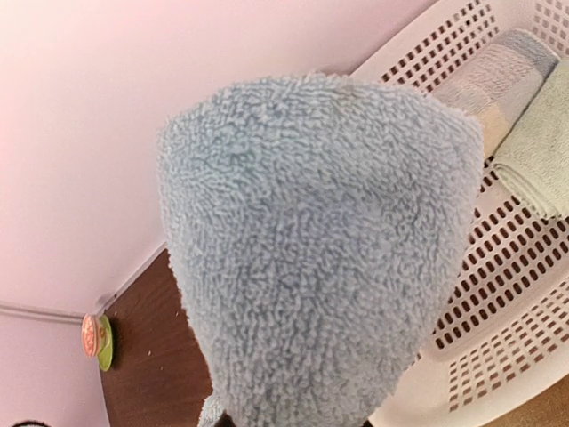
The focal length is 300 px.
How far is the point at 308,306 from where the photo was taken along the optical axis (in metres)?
0.066

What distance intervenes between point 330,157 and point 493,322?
9.51 inches

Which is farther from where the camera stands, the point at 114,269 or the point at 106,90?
the point at 114,269

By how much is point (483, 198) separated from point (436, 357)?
15.3 centimetres

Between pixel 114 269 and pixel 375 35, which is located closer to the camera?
pixel 375 35

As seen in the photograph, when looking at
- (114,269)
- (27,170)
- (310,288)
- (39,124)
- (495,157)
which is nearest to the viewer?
(310,288)

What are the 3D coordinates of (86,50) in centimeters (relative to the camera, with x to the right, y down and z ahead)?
(-22.6, -18.1, 25.1)

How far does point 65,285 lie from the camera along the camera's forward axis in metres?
0.604

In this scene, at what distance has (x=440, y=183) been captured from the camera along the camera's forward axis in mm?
69

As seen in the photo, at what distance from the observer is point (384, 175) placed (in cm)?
7.0

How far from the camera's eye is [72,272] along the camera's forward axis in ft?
1.875

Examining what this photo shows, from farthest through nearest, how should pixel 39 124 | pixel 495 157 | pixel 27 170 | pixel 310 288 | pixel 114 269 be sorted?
pixel 114 269
pixel 27 170
pixel 39 124
pixel 495 157
pixel 310 288

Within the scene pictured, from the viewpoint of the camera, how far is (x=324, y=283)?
67 millimetres

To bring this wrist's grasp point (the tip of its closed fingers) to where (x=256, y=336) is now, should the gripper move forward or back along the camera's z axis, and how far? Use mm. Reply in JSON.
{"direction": "back", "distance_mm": 27}

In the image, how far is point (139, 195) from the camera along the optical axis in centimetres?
46.0

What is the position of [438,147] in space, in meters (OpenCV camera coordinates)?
(0.038, -0.016, 0.068)

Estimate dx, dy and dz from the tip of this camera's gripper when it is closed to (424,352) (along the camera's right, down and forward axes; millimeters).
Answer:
(124, 76, 147)

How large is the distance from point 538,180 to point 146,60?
39.8cm

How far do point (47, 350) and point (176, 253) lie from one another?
38.03 inches

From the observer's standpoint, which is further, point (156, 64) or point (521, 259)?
point (156, 64)

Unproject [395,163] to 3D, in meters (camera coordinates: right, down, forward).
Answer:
(0.026, -0.012, 0.070)

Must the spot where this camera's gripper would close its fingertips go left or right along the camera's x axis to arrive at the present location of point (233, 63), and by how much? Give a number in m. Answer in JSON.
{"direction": "left", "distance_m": 0.070}

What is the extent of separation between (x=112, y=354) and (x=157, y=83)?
0.671 metres

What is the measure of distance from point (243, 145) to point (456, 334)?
0.845ft

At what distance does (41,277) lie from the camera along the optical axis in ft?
1.794

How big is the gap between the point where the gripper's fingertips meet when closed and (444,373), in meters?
0.209

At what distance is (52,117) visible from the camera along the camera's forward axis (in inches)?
11.57
